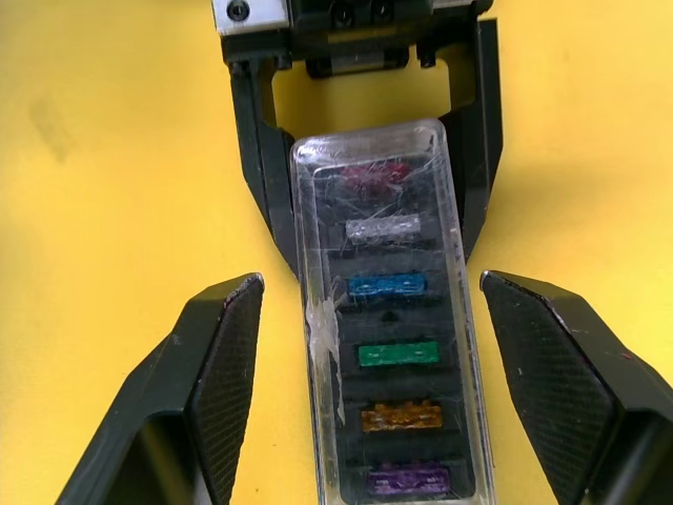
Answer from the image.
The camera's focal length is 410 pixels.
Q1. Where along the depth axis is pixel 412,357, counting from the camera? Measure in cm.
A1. 10.6 centimeters

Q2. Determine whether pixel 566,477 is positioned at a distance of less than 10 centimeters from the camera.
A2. yes

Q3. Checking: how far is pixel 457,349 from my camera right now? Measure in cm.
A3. 10.6 centimeters

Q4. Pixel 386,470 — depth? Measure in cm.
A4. 10.3 centimeters

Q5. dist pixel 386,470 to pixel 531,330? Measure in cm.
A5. 5.3 centimeters

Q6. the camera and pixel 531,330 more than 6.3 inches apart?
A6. no

